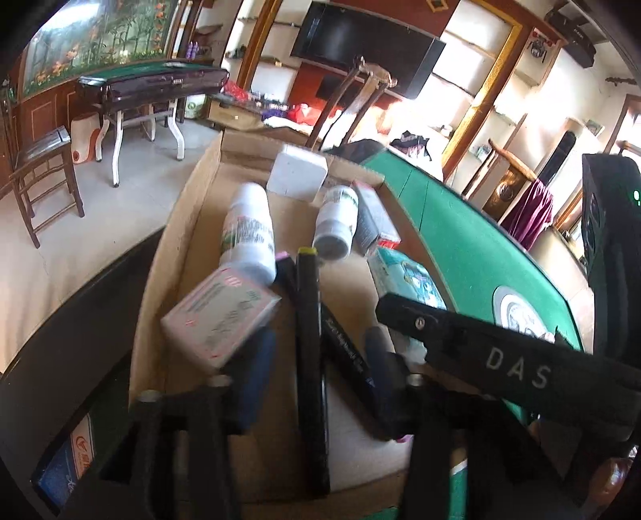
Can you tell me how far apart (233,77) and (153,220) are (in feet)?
6.642

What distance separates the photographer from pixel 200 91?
1.097m

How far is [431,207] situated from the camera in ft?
1.386

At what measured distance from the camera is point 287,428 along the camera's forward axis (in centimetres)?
11.0

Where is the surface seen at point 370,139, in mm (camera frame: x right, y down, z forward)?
(139, -352, 595)

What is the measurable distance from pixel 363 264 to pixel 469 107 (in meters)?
2.199

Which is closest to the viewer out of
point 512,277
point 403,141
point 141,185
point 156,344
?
point 156,344

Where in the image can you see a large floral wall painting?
(100,36)

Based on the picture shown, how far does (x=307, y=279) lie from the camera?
0.474 feet

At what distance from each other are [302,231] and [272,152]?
101 millimetres

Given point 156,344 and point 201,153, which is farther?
point 201,153

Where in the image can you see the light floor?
[100,216]

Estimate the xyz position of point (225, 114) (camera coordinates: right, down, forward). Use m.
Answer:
(-0.924, -1.522, 1.946)

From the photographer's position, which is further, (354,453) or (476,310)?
(476,310)

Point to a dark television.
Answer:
(364, 43)

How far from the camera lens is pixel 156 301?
0.101 m

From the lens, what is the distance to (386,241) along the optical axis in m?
0.214

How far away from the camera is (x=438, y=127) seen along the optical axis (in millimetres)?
1696

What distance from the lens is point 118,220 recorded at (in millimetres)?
999

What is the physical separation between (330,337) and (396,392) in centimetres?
7.2
